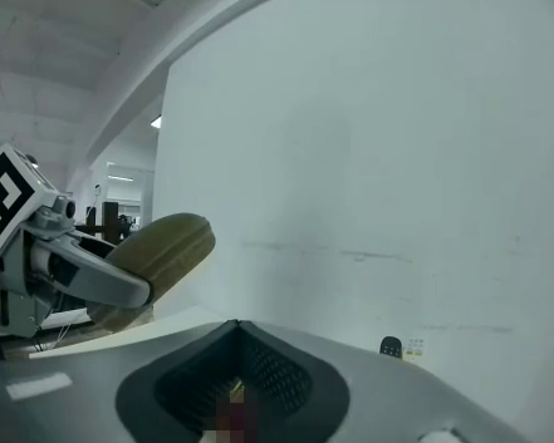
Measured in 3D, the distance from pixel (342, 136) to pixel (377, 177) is 135 mm.
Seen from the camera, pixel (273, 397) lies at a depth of 69 mm.
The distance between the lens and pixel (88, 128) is 1858 mm.
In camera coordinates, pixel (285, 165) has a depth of 528 mm.
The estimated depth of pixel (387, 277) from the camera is 401 mm.
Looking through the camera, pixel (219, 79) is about 667 mm away.
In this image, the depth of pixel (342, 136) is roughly 461 mm.
